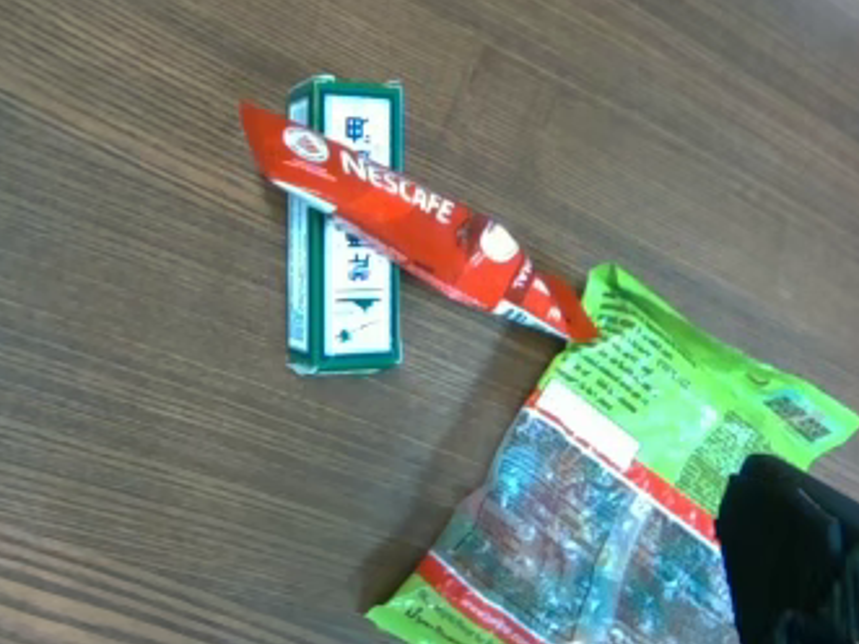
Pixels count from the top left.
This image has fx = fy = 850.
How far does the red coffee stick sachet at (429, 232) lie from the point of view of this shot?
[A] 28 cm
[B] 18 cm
[A] 28 cm
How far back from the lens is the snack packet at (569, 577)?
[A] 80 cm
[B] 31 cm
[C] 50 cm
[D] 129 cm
[B] 31 cm
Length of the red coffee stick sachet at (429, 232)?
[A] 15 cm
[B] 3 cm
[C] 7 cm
[A] 15 cm
